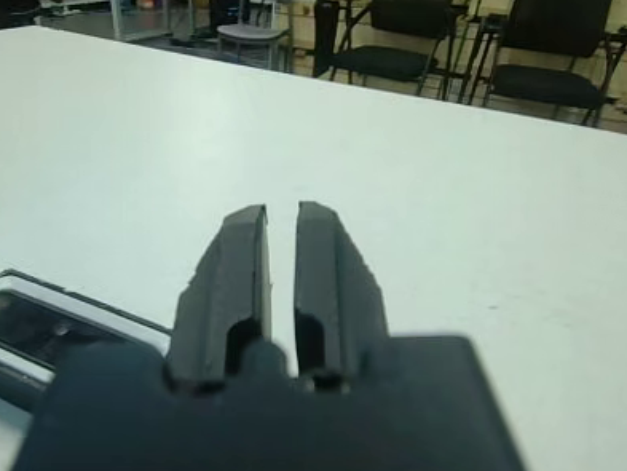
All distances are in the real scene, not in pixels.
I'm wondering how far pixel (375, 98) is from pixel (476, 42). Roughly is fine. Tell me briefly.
Roughly 249cm.
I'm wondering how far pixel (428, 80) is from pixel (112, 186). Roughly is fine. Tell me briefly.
Roughly 294cm.
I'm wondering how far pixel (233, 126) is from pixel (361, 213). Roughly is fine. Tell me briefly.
Roughly 20cm.
